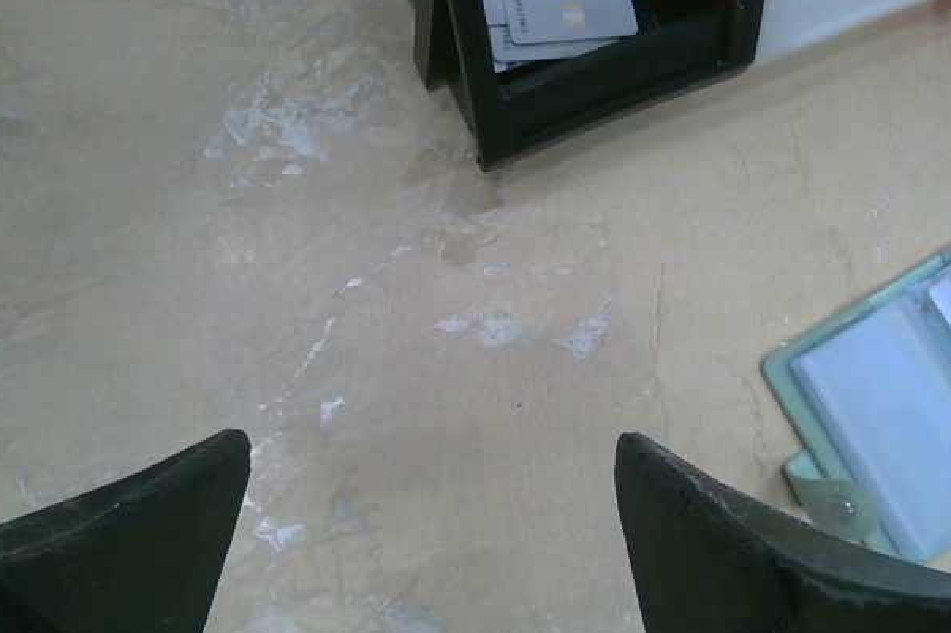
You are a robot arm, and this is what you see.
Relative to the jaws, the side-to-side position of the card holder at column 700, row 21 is 9.7cm right.
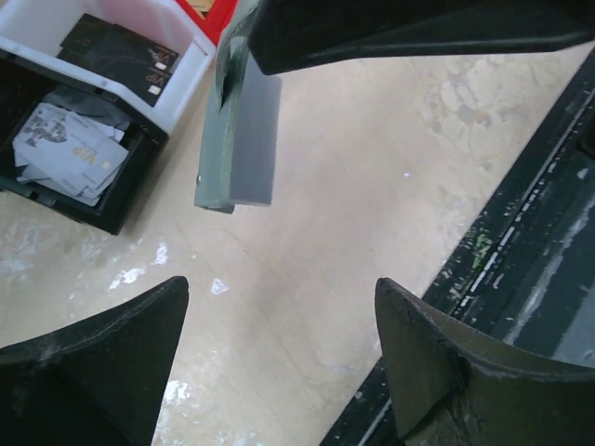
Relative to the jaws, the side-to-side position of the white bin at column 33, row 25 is 27.0cm left.
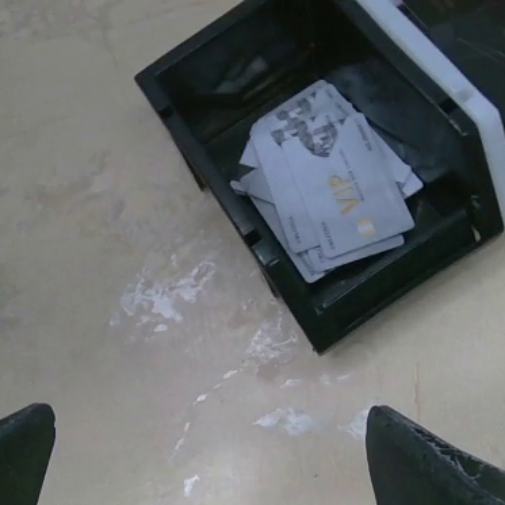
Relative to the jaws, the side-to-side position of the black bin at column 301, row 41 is 4.9cm right.
